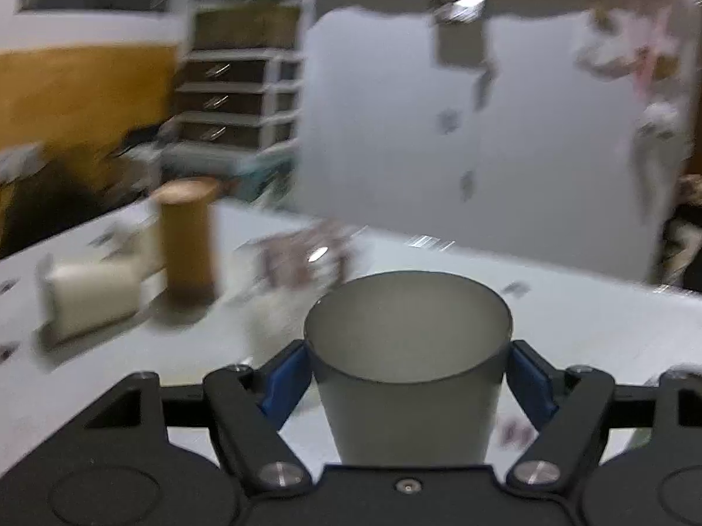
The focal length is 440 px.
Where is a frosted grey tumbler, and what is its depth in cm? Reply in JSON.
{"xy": [404, 411], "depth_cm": 10.6}
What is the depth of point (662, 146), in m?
1.018
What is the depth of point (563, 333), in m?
0.451
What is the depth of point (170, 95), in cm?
135.4
